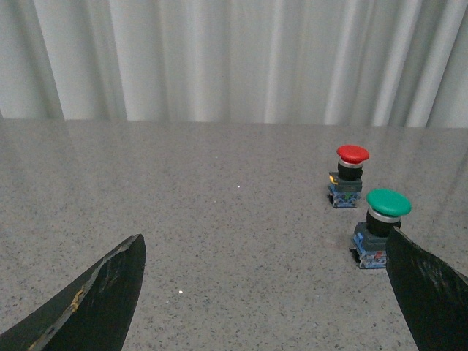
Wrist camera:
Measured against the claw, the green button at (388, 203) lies right.
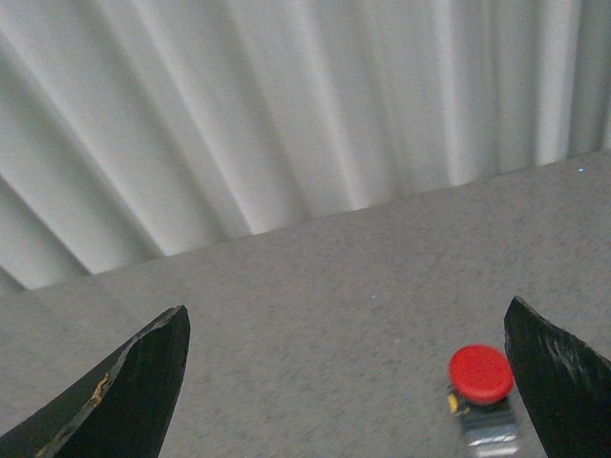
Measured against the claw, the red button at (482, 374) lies right.
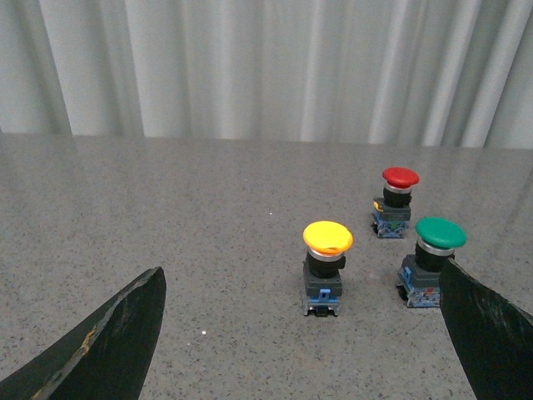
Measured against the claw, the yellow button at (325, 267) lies right.
